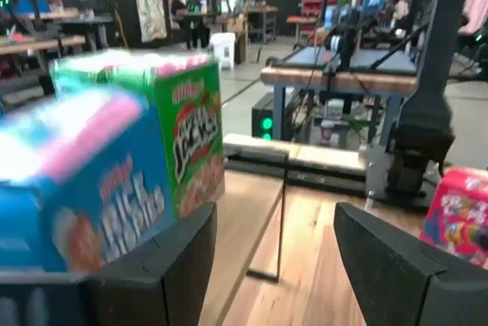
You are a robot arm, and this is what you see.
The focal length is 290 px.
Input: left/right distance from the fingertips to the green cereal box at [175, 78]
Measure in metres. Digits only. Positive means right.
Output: -0.060
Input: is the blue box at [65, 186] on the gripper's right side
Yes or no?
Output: no
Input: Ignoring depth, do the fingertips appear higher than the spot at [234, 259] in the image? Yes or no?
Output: yes
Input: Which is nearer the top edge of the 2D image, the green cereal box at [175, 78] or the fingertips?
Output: the green cereal box at [175, 78]
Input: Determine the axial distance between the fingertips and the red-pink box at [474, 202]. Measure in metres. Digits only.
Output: 0.198
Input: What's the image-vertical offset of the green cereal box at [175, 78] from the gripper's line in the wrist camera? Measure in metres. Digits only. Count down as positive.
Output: -0.044
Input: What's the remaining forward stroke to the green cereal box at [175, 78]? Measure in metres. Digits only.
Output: 0.097
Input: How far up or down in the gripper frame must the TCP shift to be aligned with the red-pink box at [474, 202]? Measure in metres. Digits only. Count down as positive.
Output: 0.096
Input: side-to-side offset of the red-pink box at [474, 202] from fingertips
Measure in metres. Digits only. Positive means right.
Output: 0.240
